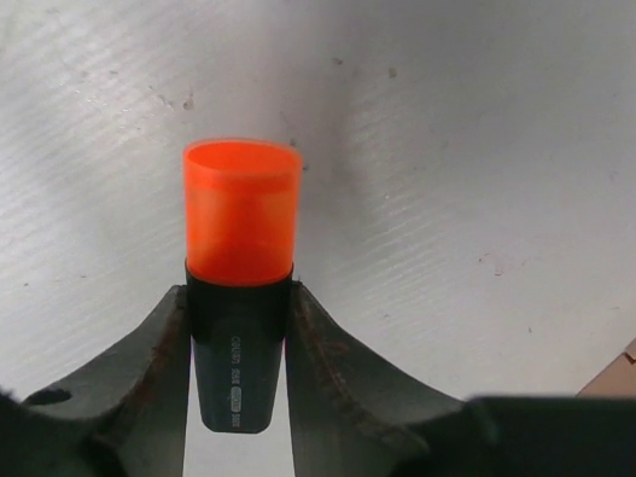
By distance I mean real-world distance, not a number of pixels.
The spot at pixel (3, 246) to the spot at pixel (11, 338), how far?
approx 46 mm
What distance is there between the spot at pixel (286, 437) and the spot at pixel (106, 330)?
About 97 mm apart.
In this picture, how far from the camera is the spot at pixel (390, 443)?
About 47 mm.
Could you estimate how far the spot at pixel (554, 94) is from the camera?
Around 167 mm.
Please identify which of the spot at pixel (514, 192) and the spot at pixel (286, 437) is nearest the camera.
The spot at pixel (514, 192) is in front.
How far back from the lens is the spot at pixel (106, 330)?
Its depth is about 204 mm.
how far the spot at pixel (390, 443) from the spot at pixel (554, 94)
~148 mm
